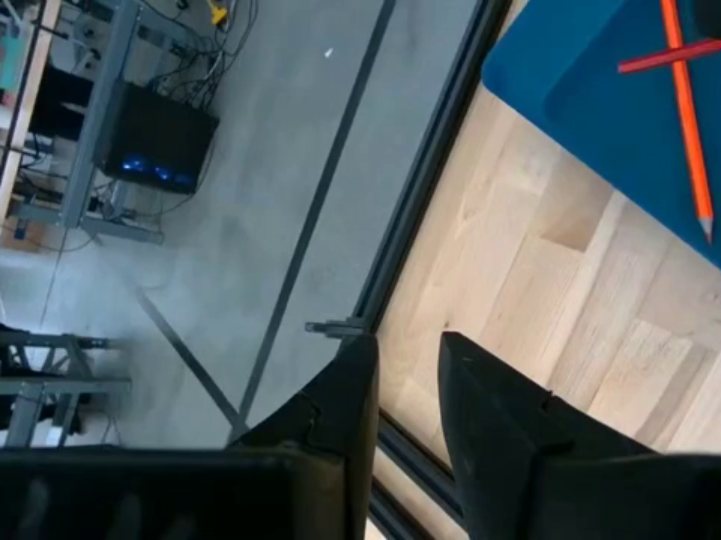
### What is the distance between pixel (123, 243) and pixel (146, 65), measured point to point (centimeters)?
124.9 centimeters.

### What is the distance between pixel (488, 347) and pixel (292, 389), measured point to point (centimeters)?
164.0 centimeters.

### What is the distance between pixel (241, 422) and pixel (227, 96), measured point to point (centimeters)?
177.1 centimeters.

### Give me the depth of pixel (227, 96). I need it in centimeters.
274.4 centimeters.

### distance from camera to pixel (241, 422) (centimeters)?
214.1 centimeters.

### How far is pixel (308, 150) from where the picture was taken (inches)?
82.9 inches.

